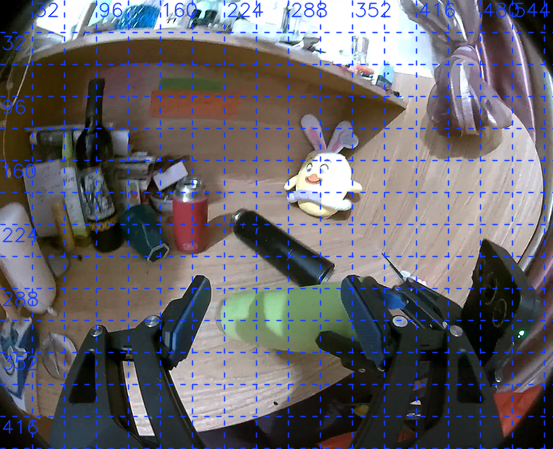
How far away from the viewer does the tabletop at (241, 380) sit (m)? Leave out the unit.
0.195

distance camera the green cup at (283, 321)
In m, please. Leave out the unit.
0.156

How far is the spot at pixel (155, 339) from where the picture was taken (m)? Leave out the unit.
0.061

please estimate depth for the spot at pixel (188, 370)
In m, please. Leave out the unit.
0.187

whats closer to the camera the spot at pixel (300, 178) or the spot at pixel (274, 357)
spot at pixel (274, 357)

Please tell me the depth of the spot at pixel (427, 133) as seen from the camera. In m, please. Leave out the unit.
0.347

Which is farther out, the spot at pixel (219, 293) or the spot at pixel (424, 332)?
spot at pixel (219, 293)

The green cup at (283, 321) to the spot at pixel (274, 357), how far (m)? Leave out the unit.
0.117

